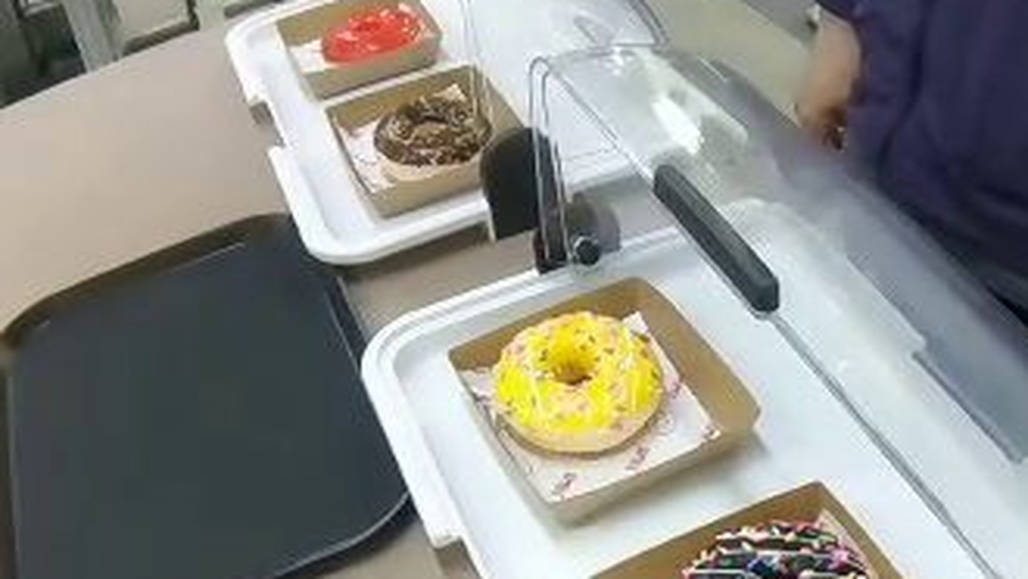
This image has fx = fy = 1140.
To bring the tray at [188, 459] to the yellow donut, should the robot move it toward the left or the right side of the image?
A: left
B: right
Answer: B
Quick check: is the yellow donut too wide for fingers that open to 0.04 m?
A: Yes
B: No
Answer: A
